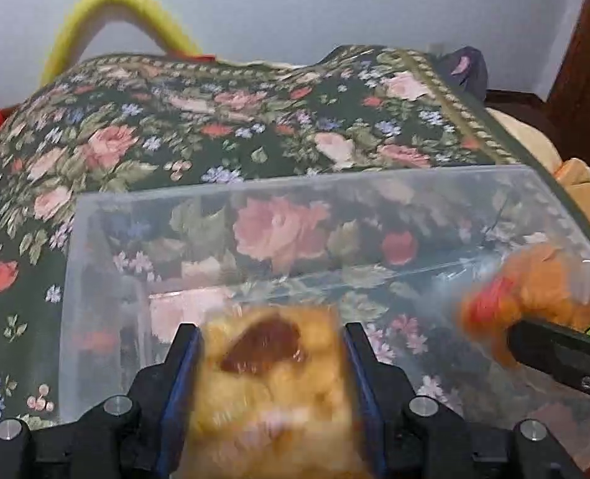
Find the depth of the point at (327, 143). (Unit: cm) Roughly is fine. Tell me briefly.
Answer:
From where the picture was taken, the point at (327, 143) is about 33 cm away.
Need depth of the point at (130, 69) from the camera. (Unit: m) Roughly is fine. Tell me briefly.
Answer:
From where the picture was taken, the point at (130, 69) is about 0.45 m away.
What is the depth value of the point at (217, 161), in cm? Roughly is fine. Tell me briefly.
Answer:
The point at (217, 161) lies at roughly 27 cm from the camera.
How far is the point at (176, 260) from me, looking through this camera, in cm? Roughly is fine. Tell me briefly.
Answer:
The z-distance from the camera to the point at (176, 260) is 19 cm.
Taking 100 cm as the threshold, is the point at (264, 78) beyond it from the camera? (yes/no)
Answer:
No.
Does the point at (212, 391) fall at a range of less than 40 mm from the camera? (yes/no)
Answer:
No.
